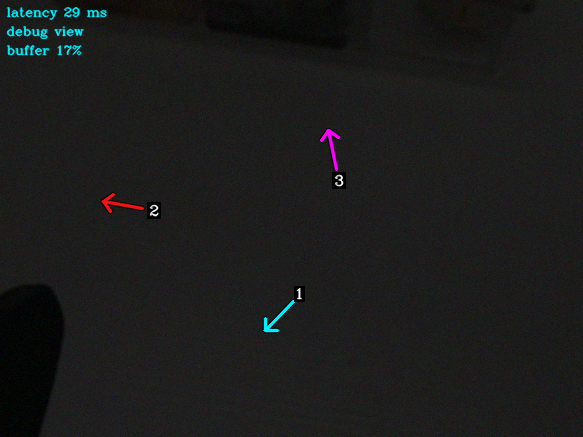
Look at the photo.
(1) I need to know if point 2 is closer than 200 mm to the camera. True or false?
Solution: false
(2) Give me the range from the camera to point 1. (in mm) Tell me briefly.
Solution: The camera is 406 mm from point 1.
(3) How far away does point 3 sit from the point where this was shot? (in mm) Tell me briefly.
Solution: That's 438 mm.
